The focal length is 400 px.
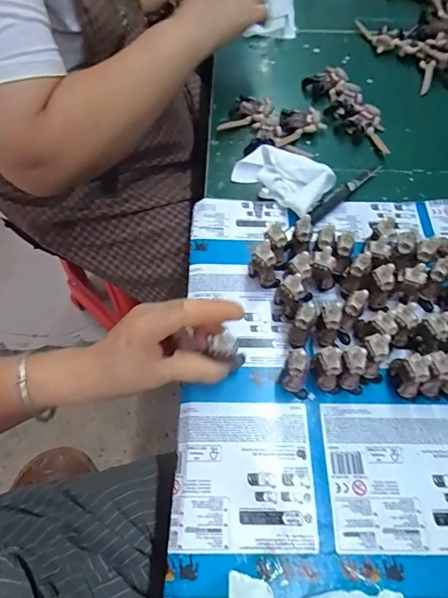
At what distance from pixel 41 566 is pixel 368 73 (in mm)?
702

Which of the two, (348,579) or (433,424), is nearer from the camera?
(348,579)

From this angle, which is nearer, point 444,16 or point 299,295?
point 299,295

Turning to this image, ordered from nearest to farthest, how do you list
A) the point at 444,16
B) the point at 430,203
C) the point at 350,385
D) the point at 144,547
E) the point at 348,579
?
the point at 348,579 < the point at 350,385 < the point at 144,547 < the point at 430,203 < the point at 444,16

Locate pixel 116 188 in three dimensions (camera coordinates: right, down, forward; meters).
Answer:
(-0.166, -0.170, 0.611)

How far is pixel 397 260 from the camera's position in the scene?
15.14 inches

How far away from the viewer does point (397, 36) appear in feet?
1.93

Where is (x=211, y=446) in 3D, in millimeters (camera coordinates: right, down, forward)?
(-10, 120, 325)

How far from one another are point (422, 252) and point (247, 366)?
0.20m

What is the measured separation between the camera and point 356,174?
0.47 meters

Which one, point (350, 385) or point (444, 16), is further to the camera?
point (444, 16)

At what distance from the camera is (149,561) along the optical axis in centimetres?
38.4

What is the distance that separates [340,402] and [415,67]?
0.51 meters

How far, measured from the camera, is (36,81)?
387 mm

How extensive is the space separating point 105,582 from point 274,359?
24.4cm

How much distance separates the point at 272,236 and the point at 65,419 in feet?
2.92

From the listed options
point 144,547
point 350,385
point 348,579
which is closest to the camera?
point 348,579

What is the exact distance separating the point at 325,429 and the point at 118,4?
594 mm

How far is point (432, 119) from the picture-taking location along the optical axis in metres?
0.53

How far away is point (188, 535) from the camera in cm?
29.4

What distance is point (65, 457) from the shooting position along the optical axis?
1.860ft

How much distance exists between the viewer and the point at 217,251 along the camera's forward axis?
41.9cm

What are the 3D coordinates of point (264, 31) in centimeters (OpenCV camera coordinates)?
(6.1, -40.5, 60.2)
